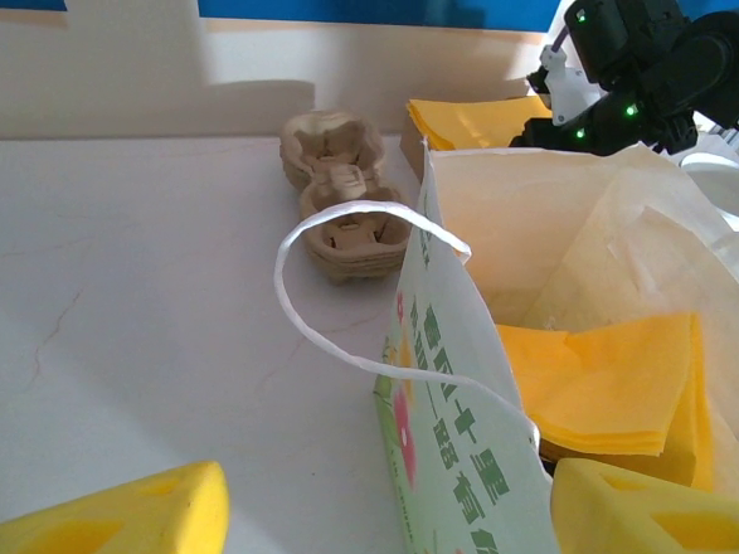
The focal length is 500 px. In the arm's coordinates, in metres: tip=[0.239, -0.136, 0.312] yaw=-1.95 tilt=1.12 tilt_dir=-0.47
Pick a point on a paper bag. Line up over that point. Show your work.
Paper bag: pixel (588, 242)
Spot straight below the gripper: below the picture
Offset right in the picture ≈ 0.140 m
Offset up in the picture ≈ 0.179 m
Picture right, in the arm's axes = (cos(yaw), sin(yaw)) = (cos(-1.95), sin(-1.95)) = (-0.370, -0.929)
Picture up, in the arm's axes = (-sin(yaw), cos(yaw)) = (0.929, -0.370)
Move = offset right * picture right + offset up * picture up = 0.140 * (-0.370, -0.929) + 0.179 * (0.929, -0.370) = (0.114, -0.196) m
Target = tip + move = (0.239, -0.136) + (0.114, -0.196) = (0.353, -0.332) m
Distance to move = sqrt(0.114^2 + (-0.196)^2) = 0.227 m
Lined up before the move (within 0.02 m)? 0.227 >= 0.02, so no
